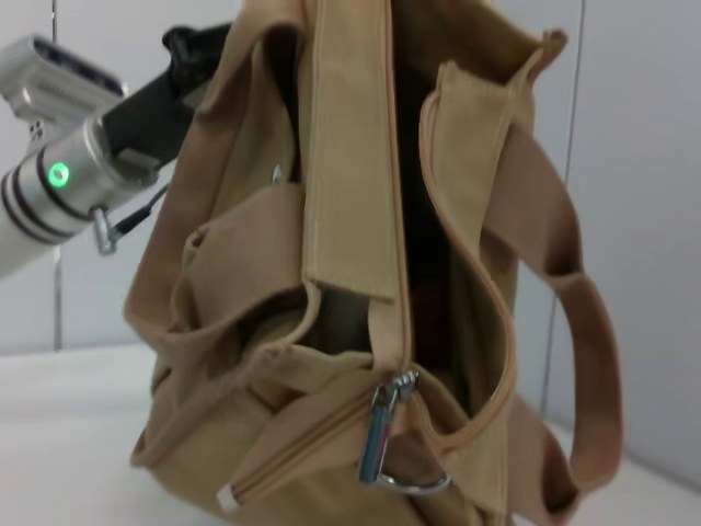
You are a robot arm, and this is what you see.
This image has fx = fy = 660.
Prompt: Depth comparison between the point at (x=80, y=132) and the point at (x=653, y=339): which is farther?
Response: I think the point at (x=653, y=339).

Prompt: Can you tell how much farther the camera is from the point at (x=61, y=359) than from the point at (x=681, y=339), in m? No need to be exact.
Response: Roughly 0.20 m.

Prompt: does the point at (x=662, y=470) sit further than 0.27 m away from the lens
Response: yes

Prompt: What is the Euclidean distance between the point at (x=80, y=132) and the point at (x=650, y=366), in m? No need to be exact.
Response: Close to 0.52 m.

Prompt: Where along the depth axis is the point at (x=157, y=20), counting from the camera, in m? No need to be exact.
Response: About 0.79 m from the camera.

Prompt: Estimate depth: the point at (x=650, y=366). (in m) No need to be exact.
Response: It's roughly 0.62 m from the lens.

Prompt: how far is it the point at (x=157, y=20) to the point at (x=653, y=339)
(in m) No need to be exact.
Response: It's about 0.65 m.

Prompt: Compute the norm of the vector from the point at (x=681, y=339) to the point at (x=61, y=359). (in m) No need to be exact.
Response: Around 0.68 m, point to point.

